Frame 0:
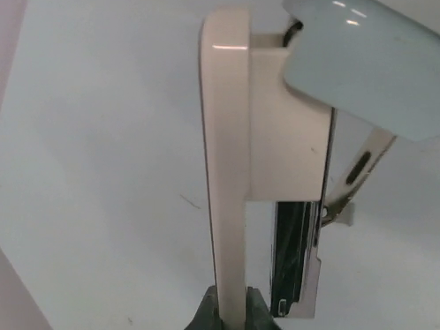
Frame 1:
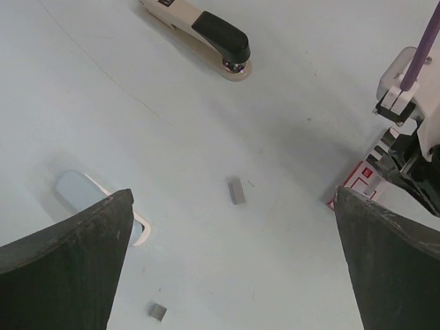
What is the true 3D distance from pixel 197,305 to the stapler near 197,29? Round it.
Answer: about 30 centimetres
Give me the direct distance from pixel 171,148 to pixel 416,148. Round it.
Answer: about 25 centimetres
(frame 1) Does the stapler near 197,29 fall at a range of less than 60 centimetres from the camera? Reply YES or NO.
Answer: YES
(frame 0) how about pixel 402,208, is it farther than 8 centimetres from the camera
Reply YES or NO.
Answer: YES
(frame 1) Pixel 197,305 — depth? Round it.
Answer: about 37 centimetres
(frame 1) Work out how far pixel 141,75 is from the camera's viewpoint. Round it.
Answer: about 41 centimetres
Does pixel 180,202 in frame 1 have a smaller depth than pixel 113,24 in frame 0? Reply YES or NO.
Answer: NO
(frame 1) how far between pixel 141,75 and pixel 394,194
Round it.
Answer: about 33 centimetres
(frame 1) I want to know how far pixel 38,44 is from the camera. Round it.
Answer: about 42 centimetres
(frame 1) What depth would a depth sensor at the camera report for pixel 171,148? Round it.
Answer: about 40 centimetres
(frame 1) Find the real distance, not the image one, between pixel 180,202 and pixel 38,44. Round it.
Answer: about 25 centimetres
